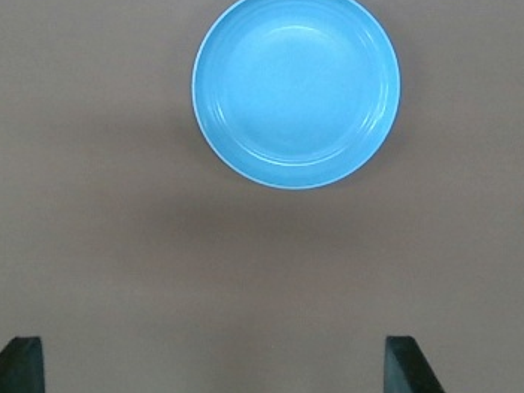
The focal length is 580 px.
(1) How much reach is still needed along the approach axis to get level with the blue plate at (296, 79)?
Solution: About 16.2 in
(2) Which direction, left or right, aligns the end effector with the blue plate?
Solution: Right
(3) How far is the blue plate from the tool's pointing line, up or down, in the wrist camera image?
Solution: 3.0 in up
